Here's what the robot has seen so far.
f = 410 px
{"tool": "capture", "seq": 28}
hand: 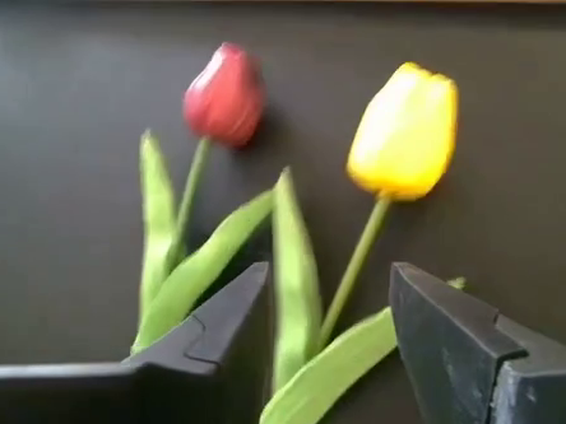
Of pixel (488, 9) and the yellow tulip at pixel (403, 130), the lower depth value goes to the yellow tulip at pixel (403, 130).
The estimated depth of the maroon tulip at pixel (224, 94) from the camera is 18.4 cm.
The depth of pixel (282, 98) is 20.7 cm.
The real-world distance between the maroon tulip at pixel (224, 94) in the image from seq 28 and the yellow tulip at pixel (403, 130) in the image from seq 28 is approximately 8.2 cm.
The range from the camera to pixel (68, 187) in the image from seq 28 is 24.1 cm.
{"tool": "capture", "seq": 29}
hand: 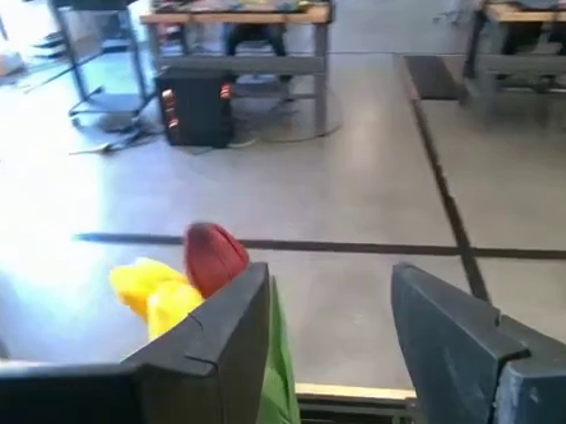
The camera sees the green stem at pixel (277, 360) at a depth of 24.9 cm.
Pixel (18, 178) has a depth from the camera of 274.7 cm.
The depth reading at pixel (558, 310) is 165.7 cm.
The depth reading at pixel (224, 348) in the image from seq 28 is 6.2 cm.
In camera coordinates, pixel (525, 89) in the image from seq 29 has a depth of 324.0 cm.
